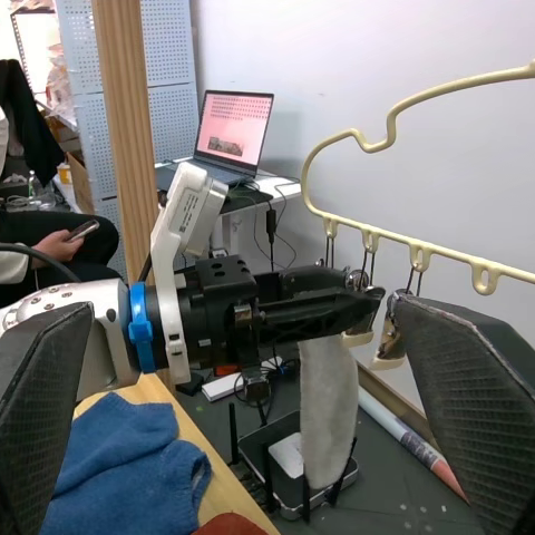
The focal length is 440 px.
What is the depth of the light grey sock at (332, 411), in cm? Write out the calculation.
Physical span ≈ 3.6 cm
Opposite edges: (301, 412), (356, 411)
Span in pixels = √((356 - 301)² + (412 - 411)²) = 55 px
Distance from the camera = focal length · physical span / span in pixels = 440 · 3.6 / 55 = 28.8 cm
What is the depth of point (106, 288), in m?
0.24
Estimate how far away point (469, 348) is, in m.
0.08
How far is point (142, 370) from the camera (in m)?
0.24
